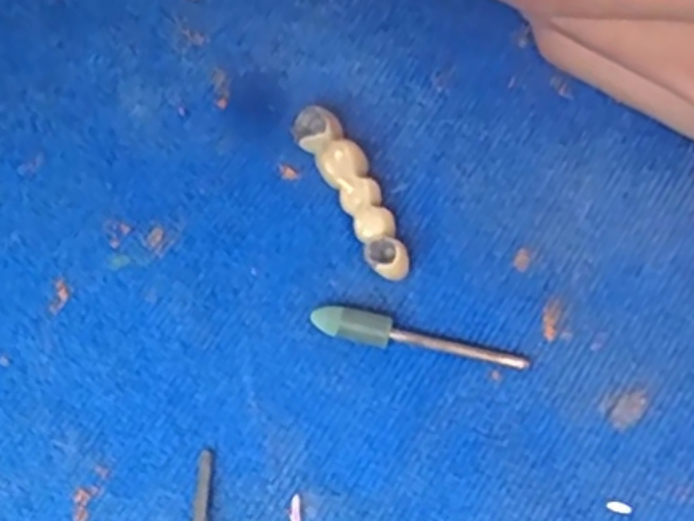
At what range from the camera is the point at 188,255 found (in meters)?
0.17

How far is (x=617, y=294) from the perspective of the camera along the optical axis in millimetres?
172

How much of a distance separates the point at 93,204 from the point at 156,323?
2.7 cm

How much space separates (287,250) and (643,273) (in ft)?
0.23

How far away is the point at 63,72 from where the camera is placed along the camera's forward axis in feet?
0.59

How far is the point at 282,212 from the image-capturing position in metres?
0.17

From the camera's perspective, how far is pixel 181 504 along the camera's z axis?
159mm

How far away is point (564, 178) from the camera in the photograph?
0.18m

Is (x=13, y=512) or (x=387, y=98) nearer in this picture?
(x=13, y=512)

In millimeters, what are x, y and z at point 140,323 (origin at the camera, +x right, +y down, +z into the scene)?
(-39, 12, 168)

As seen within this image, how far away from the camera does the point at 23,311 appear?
167 millimetres

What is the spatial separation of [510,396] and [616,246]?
3.7cm

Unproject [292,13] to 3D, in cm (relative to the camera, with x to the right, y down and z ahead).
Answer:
(-1.2, -5.2, 18.8)

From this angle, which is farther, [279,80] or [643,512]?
[279,80]

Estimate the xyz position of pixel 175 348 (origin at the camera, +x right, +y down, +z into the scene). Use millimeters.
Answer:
(-32, 17, 167)

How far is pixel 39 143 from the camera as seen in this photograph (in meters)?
0.18

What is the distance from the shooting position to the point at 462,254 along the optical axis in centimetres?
17.5

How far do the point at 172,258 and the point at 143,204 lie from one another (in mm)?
13

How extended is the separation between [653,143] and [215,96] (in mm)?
89
